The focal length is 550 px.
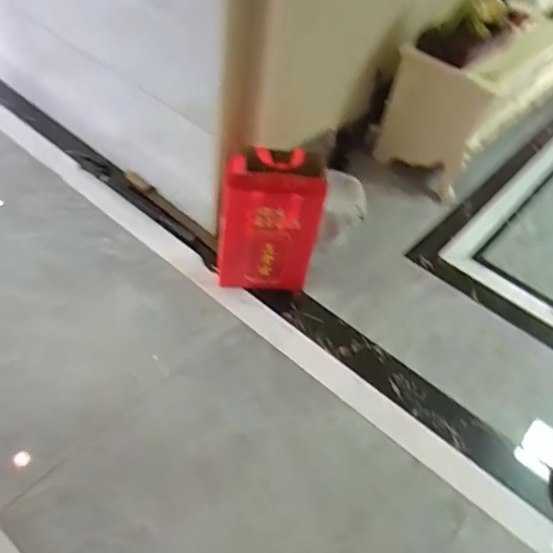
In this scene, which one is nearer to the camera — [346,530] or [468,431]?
[346,530]

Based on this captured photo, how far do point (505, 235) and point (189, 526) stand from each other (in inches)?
66.84

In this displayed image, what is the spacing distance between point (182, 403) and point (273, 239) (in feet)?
1.81

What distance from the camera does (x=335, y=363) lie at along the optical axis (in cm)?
164.5

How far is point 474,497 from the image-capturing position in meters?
1.42

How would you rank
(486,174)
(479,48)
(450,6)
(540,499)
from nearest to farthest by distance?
(540,499) < (479,48) < (450,6) < (486,174)

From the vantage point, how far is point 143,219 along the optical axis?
7.698 feet

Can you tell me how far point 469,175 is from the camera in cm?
264.3

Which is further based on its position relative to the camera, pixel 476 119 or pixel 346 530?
pixel 476 119

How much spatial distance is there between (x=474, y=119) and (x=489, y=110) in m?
0.07

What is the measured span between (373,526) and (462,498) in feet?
0.84

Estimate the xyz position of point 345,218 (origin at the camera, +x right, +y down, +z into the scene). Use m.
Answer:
(0.250, -0.209, 1.992)

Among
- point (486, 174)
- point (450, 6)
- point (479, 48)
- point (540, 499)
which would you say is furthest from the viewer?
point (486, 174)

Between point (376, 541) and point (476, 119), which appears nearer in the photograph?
point (376, 541)

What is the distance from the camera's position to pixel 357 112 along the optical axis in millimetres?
2527

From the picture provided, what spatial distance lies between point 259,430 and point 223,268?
587mm

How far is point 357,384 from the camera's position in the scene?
1616mm

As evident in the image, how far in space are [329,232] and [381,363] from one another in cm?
52.7

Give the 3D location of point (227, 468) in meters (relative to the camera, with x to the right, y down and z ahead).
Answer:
(-0.120, 0.470, 1.344)

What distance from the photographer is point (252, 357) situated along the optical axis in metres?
1.68

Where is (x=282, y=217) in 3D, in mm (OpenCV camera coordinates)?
(19, -173, 1601)

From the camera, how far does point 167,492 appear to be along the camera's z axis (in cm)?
130.8

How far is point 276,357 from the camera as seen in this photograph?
1671 millimetres
